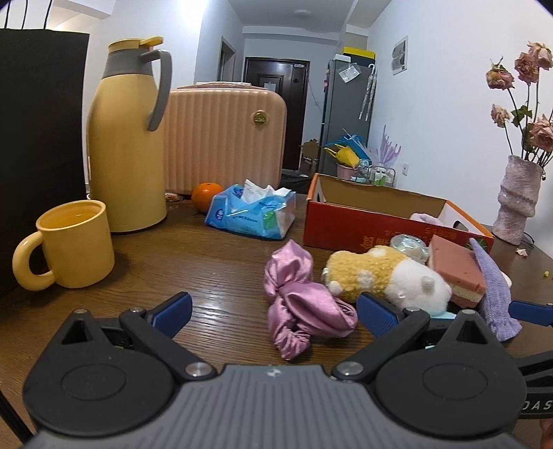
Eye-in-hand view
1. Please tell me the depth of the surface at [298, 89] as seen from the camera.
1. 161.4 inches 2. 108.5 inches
1
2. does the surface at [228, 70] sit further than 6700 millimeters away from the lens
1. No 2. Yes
1
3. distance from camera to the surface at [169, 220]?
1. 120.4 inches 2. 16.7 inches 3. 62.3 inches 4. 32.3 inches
2
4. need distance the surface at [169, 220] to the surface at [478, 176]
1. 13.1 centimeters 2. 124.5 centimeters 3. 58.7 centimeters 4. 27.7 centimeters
2
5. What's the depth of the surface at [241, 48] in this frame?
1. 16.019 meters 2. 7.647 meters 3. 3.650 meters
3
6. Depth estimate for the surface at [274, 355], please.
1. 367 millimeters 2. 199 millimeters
2
